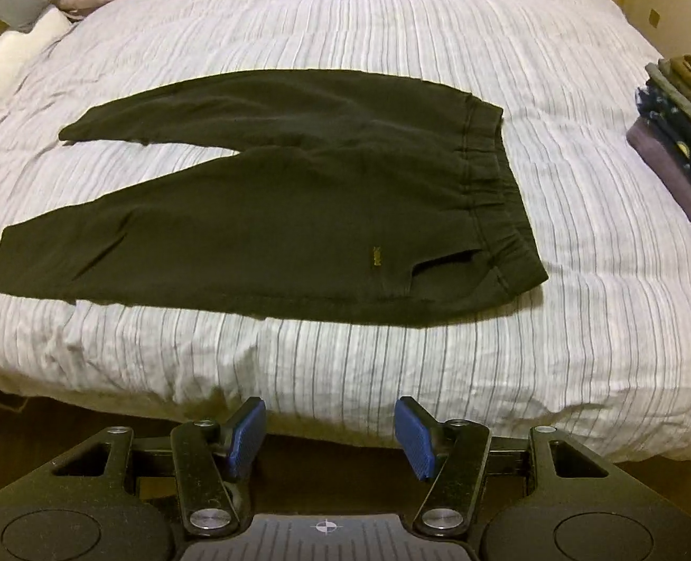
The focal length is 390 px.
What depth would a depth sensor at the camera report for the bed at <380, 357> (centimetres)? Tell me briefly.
Maybe 34.7 cm.
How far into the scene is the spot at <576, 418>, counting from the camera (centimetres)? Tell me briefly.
Approximately 31.7 cm.
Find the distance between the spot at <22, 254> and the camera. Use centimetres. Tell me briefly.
That's 47.2 cm.
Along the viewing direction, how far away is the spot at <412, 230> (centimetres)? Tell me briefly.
That's 38.8 cm.
